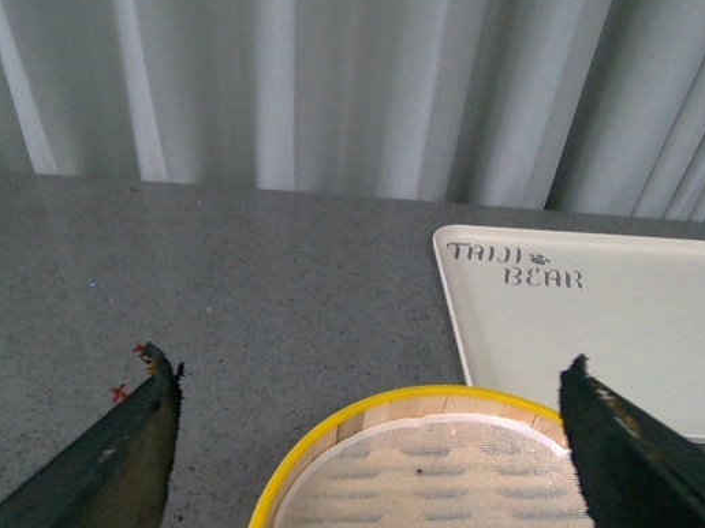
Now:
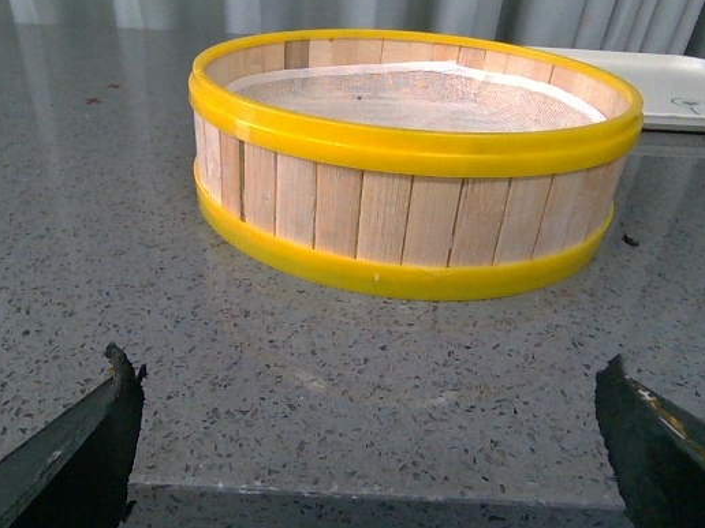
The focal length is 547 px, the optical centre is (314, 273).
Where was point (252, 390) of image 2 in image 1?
out of view
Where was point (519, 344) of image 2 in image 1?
out of view
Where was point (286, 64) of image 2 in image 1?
[338, 437]
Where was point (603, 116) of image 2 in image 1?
out of view
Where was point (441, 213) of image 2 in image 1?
out of view
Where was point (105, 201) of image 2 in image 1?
out of view
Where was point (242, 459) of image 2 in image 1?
out of view
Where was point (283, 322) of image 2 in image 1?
out of view
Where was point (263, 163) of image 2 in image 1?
out of view
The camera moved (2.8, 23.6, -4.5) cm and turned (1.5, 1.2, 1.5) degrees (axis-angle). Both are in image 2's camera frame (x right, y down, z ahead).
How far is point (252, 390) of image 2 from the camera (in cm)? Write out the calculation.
Same point in image 1: out of view, so can't triangulate
Depth ≈ 17.3 cm
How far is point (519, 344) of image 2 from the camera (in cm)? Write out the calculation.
Same point in image 1: out of view, so can't triangulate
Depth ≈ 19.8 cm
